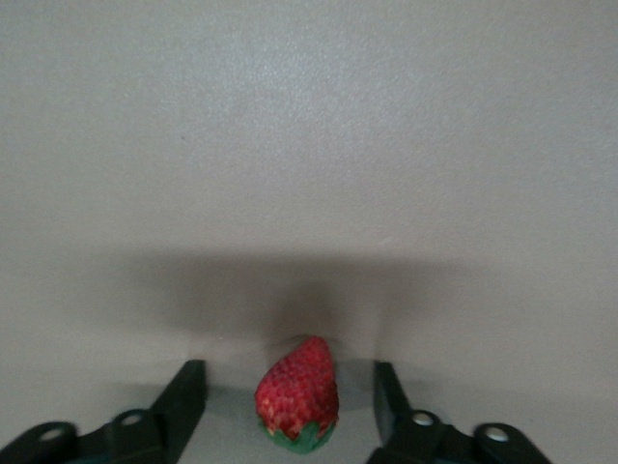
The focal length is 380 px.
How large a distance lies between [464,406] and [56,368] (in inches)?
6.50

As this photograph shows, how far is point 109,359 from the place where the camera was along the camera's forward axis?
147 millimetres

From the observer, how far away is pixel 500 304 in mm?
148

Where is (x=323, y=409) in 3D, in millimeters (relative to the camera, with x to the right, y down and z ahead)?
(4, 59, 127)

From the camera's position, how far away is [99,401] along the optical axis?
0.149 meters

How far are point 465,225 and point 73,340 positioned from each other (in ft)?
0.522

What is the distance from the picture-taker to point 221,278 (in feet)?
0.472

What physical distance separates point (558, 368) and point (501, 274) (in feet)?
0.158

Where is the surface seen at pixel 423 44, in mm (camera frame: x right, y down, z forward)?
(40, -69, 135)

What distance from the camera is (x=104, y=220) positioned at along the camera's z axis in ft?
0.459

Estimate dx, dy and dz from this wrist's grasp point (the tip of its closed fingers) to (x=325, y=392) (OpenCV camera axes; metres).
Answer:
(0.015, -0.008, -0.034)

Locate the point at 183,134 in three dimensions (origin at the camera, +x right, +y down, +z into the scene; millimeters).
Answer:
(-47, -37, 137)

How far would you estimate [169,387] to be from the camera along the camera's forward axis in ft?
0.433

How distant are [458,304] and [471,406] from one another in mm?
44

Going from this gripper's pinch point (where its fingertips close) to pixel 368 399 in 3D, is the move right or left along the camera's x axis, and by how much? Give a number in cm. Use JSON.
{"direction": "right", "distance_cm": 3.3}

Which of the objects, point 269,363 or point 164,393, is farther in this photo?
point 269,363

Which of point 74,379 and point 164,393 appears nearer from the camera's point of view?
point 164,393

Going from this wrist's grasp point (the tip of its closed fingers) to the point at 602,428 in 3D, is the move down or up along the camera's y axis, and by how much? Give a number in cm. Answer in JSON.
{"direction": "down", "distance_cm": 1.8}

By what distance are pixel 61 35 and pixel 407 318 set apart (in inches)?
6.48

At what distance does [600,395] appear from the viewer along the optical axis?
0.154 m

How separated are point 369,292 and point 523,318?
0.064 meters

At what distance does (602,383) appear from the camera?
15.4 centimetres

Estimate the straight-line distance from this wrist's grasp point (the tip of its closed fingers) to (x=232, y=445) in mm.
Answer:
35

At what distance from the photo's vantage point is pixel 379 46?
0.135 metres
